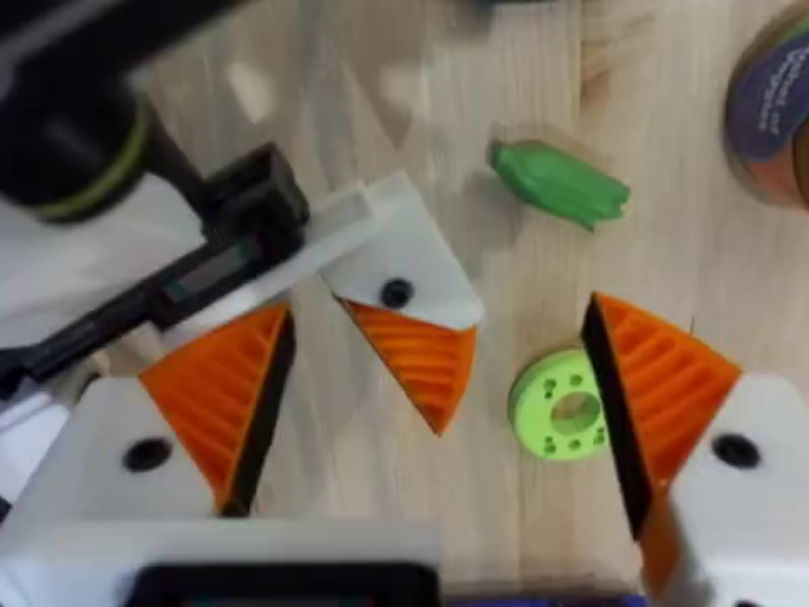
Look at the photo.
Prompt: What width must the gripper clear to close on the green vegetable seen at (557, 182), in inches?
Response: It measures about 1.4 in.

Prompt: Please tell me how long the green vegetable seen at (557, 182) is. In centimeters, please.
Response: About 9.0 cm, I think.

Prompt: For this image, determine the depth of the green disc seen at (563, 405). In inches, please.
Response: 18.2 in or so.

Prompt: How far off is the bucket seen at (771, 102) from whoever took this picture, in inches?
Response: Roughly 13.5 in.

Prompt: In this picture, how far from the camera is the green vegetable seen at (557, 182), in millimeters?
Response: Depth: 357 mm.

